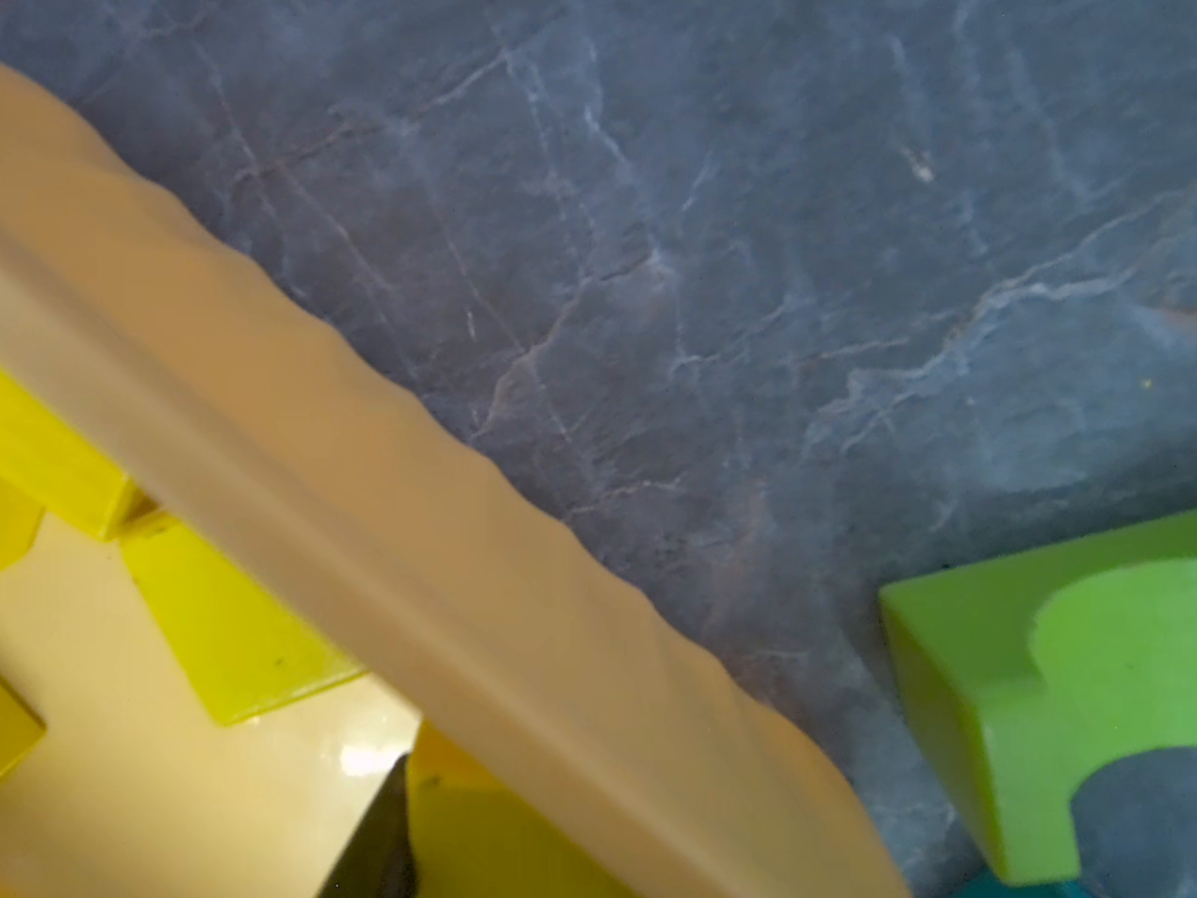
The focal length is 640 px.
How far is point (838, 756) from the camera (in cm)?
11.3
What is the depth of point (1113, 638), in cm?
9.0
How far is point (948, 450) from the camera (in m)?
0.10
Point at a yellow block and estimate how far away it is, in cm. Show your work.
Position in the image: (257, 660)
Opposite edges: (125, 562), (296, 699)
Apparent size = sqrt((296 - 125)^2 + (699 - 562)^2) = 219 px
Actual size: about 2.8 cm
Distance from the camera = focal length * actual size / apparent size = 640 * 2.8 / 219 = 8.2 cm
